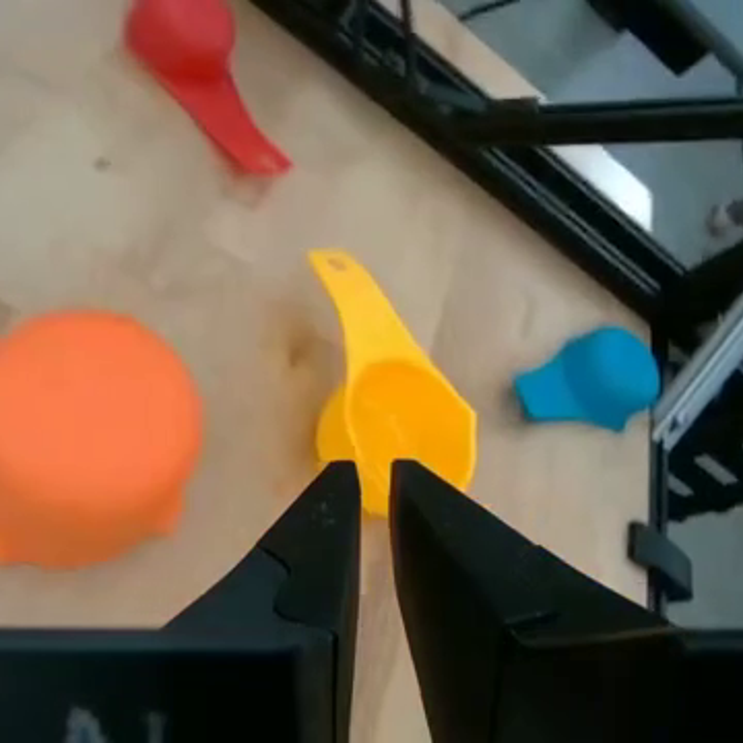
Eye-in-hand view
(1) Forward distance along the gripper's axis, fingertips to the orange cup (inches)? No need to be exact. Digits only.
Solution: 4
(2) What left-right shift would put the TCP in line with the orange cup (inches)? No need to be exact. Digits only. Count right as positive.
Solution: -4
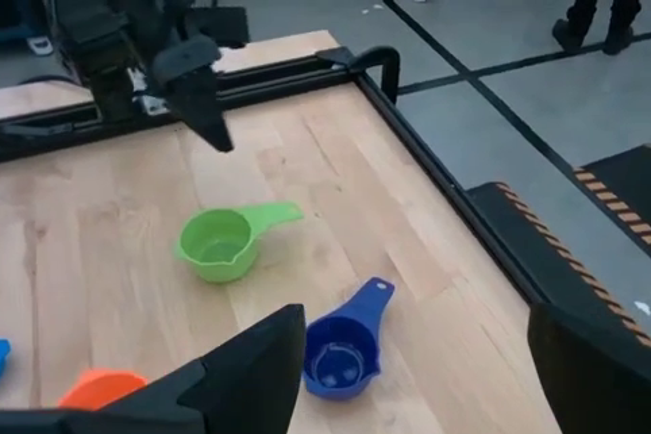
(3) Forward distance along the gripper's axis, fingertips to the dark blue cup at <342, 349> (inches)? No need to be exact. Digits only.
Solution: 11
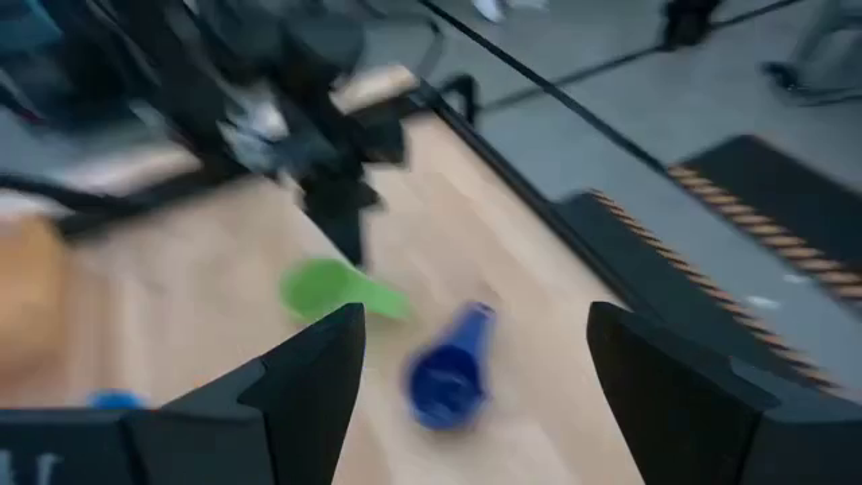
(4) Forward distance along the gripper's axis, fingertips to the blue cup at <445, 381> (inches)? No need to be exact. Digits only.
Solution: 10
